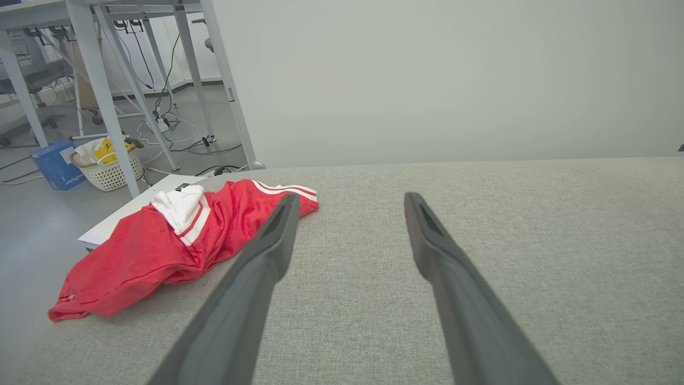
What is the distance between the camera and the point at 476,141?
2.175 ft

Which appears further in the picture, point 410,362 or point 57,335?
point 57,335

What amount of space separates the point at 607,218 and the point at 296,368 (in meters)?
0.389

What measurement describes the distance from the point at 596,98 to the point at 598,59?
3.58 inches

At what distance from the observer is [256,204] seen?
1.140 ft

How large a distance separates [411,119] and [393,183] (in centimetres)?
30.6

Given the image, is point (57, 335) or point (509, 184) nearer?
point (57, 335)

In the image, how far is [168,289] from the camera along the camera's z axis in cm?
27.5

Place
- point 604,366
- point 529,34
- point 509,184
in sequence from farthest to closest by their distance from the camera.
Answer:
point 529,34
point 509,184
point 604,366

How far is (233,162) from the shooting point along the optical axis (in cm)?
134.1

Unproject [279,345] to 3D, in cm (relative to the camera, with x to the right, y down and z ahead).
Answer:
(-5.3, 13.9, 21.9)

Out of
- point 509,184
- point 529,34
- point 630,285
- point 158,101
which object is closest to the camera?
point 630,285

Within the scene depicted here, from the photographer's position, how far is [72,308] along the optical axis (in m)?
0.262

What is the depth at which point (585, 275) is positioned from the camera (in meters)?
0.244

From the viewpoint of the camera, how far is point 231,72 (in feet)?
2.083

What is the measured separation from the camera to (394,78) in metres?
0.599

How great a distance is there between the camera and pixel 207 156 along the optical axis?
1.433 metres

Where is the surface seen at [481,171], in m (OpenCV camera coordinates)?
(0.232, -0.020, 0.427)

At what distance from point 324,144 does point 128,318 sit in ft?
1.813

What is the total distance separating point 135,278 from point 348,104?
546 mm

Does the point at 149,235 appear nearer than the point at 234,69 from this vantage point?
Yes

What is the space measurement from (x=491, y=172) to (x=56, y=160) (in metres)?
1.777

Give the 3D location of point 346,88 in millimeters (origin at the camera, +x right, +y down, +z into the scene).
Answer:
(11, -229, 624)
